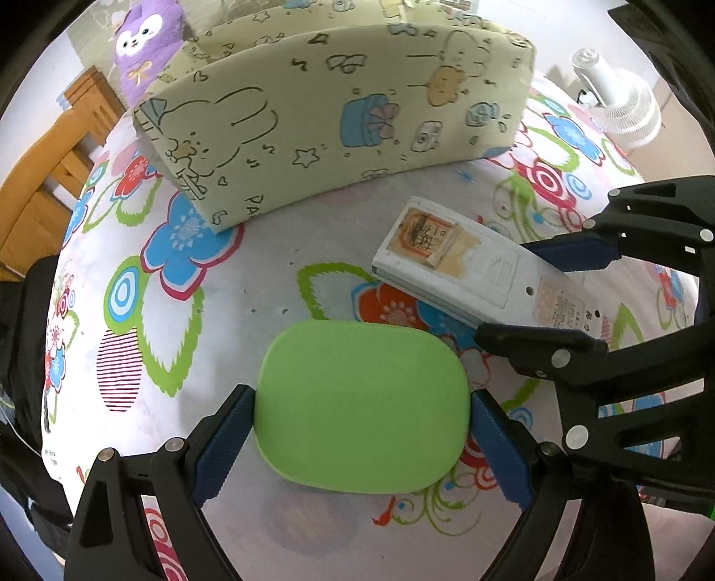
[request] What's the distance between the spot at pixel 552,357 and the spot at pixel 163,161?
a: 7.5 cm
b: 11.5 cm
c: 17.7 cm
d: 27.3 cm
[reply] c
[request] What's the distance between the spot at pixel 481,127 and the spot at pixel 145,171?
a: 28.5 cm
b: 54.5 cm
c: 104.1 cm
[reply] a
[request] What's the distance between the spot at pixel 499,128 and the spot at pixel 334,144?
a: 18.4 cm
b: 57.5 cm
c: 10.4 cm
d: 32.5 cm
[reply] c
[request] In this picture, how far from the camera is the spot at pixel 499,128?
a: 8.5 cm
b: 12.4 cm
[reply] b
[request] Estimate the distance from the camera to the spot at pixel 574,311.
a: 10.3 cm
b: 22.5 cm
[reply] a
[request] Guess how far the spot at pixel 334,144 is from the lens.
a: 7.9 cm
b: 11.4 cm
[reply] b
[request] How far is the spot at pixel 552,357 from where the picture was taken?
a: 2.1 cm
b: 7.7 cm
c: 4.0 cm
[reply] b
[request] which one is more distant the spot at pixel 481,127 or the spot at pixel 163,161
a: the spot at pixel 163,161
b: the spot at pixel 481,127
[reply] b
